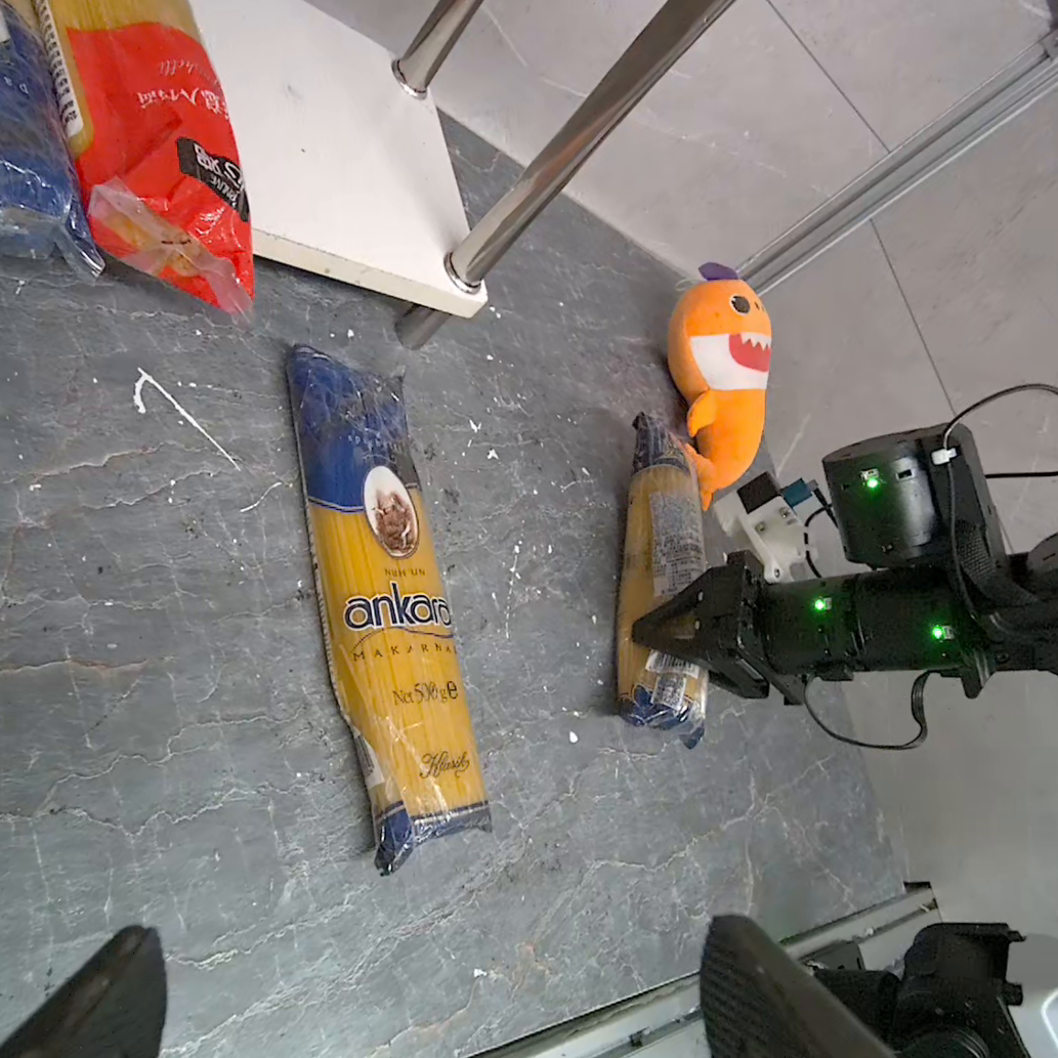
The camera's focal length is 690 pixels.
Which way must the orange plush shark move to reach the pasta pack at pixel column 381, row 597, left or right? -> Left.
The pasta pack wider than 4 cm? -> Yes.
Answer down or up: on screen, which way is the pasta pack from the orange plush shark? -> Down.
Look at the pasta pack. Is the orange plush shark farther from the camera than that, or closer? -> Farther.
